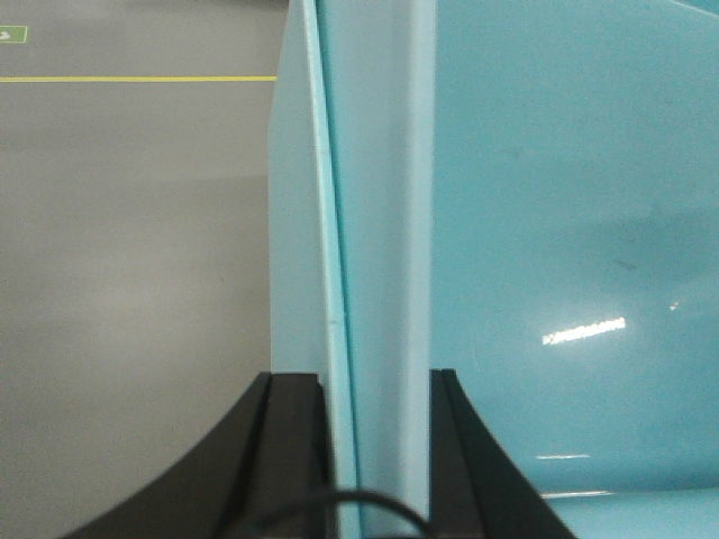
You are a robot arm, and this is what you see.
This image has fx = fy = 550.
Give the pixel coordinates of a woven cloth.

not in the image

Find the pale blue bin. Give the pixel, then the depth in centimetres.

561,226, 22.3 centimeters

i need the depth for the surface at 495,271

21.9 centimeters

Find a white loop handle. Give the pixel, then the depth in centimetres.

not in frame

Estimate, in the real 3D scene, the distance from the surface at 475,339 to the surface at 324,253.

12.1 centimeters

